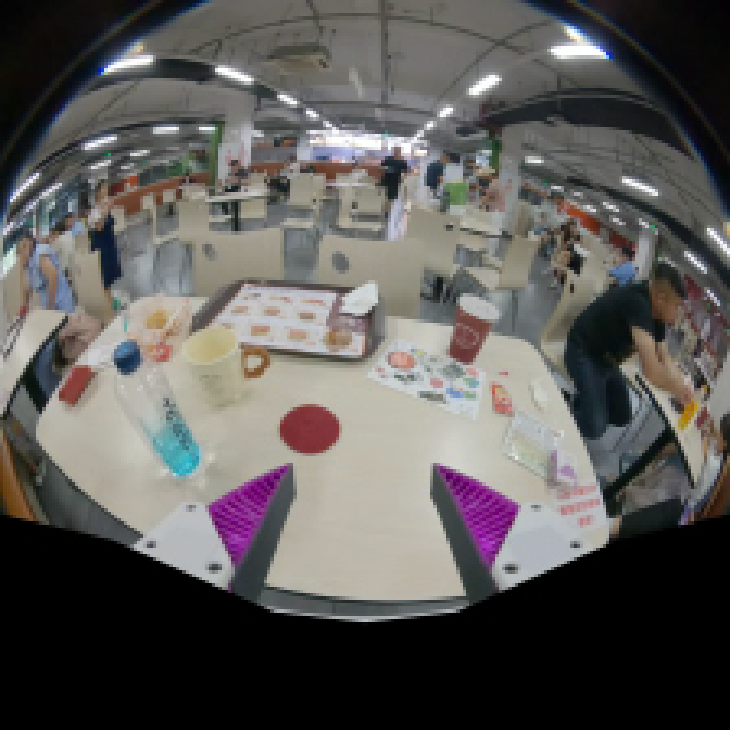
1. what is distance of the table at <360, 490> to the camera
[feet]
1.1
2. what is distance of the spot at pixel <457, 151> to the camera
[feet]
18.3
3. what is distance of the spot at pixel <376, 373> to the camera
[feet]
1.7
4. what is distance of the spot at pixel <382, 138> to the camera
[feet]
18.2
5. what is distance of the spot at pixel <526, 334> to the camera
[feet]
7.8
6. what is distance of the spot at pixel <392, 347> to the camera
[feet]
2.0
7. So which is further, the spot at pixel <529, 174> or the spot at pixel <210, 311>?
spot at pixel <529, 174>
8. how far between the spot at pixel <529, 174> and the table at <360, 490>
[feet]
25.3
